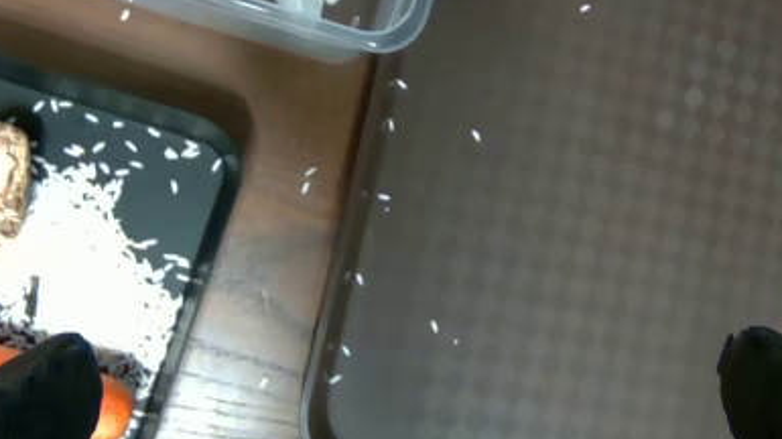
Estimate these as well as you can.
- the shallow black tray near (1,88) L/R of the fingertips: left
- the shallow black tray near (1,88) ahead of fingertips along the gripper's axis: 22 centimetres
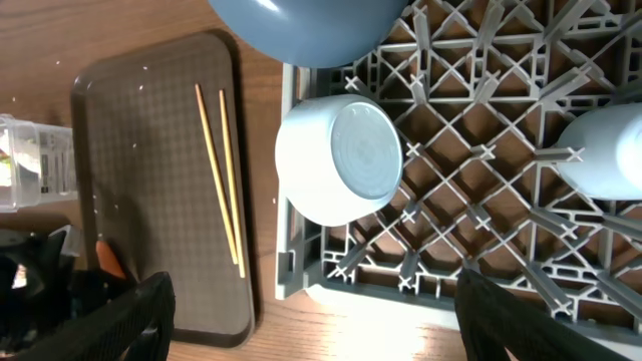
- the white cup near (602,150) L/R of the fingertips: right
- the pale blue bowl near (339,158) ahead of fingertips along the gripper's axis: 16 centimetres
